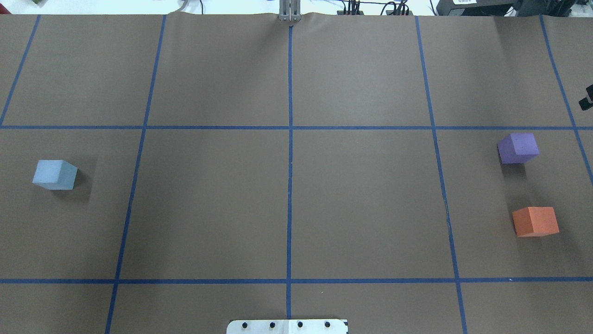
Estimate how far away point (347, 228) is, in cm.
80.3
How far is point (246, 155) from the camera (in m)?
0.870
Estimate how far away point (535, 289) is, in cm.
75.9
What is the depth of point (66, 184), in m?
0.805
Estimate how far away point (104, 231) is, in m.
0.793
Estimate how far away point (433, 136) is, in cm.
89.6
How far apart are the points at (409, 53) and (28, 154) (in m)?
1.108
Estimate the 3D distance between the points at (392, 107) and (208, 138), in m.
0.528
